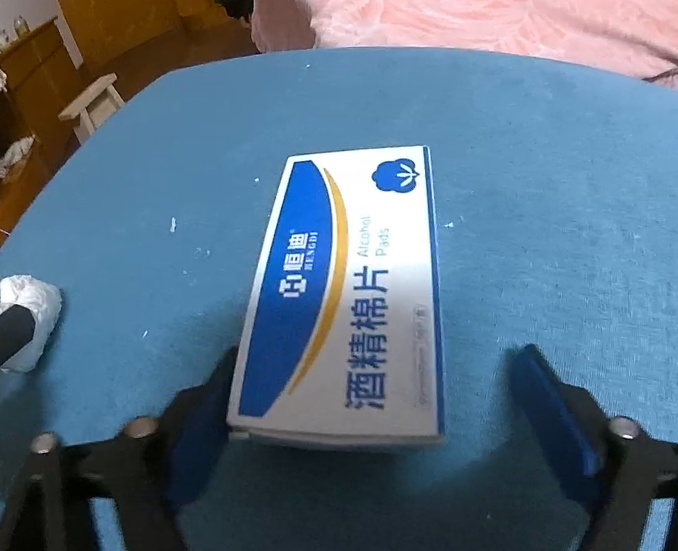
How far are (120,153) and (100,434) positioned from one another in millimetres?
217

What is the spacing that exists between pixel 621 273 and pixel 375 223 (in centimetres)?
10.1

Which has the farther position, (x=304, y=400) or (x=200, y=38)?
(x=200, y=38)

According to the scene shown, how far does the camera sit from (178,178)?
8.23 inches

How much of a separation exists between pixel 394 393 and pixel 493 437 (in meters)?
0.042

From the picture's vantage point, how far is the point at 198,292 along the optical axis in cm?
15.6

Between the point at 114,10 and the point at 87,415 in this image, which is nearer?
the point at 87,415

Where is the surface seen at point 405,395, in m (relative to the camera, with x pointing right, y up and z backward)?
(0.015, -0.029, -0.087)

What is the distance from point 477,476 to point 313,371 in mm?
58

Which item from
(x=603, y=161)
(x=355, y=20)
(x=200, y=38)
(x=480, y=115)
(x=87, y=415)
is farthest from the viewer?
(x=200, y=38)

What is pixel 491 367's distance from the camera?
4.47 inches

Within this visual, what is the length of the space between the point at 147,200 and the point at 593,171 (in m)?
0.247

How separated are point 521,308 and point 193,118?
10.05 inches

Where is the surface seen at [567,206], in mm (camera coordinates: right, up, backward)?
(100, 30, -143)

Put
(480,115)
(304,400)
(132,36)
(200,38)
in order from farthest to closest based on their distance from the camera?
1. (132,36)
2. (200,38)
3. (480,115)
4. (304,400)

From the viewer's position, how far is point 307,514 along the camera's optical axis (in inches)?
3.90

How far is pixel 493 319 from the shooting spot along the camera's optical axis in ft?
0.403

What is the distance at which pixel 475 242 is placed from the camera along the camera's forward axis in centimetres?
14.2

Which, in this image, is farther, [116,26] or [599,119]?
[116,26]

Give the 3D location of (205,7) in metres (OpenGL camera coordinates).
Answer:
(-1.094, 1.996, -2.226)

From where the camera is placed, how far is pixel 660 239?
0.401ft

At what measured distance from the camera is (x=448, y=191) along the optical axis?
161mm

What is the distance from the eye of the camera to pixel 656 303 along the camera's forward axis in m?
0.108
